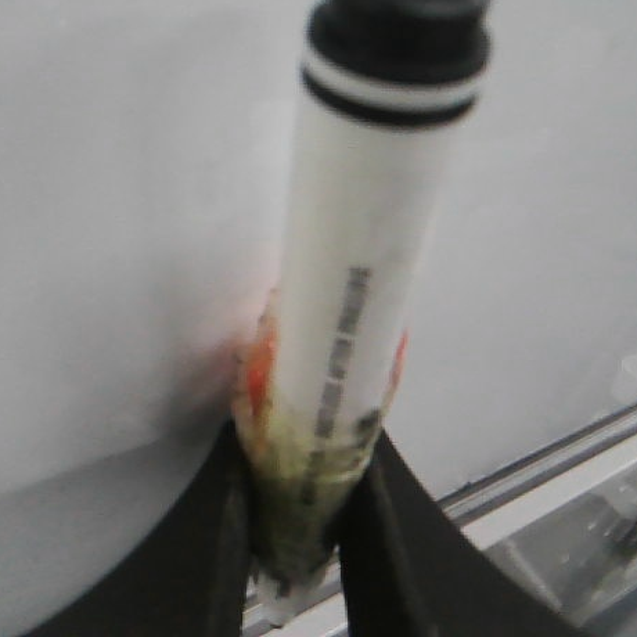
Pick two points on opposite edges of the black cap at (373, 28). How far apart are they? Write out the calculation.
Real size ≈ 1.3 cm
Edges: (309, 28), (482, 28)
Size in the image = 482 − 309 = 173 px
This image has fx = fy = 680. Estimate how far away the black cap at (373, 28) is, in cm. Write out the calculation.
Depth = focal length × real size / size in the image = 680 × 1.3 / 173 = 5.1 cm
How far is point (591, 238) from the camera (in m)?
0.15
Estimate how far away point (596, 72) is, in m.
0.11
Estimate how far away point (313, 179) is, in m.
0.06
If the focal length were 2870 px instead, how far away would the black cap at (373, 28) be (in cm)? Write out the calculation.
Depth = focal length × real size / size in the image = 2870 × 1.3 / 173 = 21.6 cm
